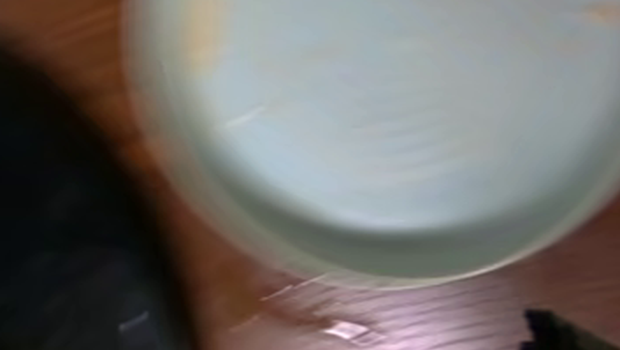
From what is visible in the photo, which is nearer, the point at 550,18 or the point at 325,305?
the point at 550,18

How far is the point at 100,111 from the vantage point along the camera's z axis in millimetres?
270

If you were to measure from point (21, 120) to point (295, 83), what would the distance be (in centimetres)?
14.9

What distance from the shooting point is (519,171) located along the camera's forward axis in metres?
0.220

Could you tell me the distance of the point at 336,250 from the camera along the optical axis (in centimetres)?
23.9

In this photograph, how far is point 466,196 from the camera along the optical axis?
228 millimetres

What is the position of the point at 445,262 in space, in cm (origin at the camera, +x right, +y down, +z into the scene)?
(5.1, 3.4, 22.5)

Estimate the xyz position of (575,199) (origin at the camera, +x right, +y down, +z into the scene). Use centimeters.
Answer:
(9.4, 0.9, 21.1)

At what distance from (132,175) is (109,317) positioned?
78mm

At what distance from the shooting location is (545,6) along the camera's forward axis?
0.665ft

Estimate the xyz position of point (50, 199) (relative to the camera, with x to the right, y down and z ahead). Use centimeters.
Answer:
(-13.5, 1.3, 28.5)

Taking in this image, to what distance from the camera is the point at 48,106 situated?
276mm

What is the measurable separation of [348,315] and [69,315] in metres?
0.152

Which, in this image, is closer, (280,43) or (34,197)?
(280,43)

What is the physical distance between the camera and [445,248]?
0.745ft

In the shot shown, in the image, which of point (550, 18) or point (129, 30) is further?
point (129, 30)

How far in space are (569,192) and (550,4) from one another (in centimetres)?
6.7

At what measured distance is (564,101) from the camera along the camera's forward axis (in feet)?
0.687

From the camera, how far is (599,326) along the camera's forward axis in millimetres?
232

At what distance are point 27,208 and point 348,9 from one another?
0.197 m

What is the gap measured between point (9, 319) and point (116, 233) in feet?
0.314
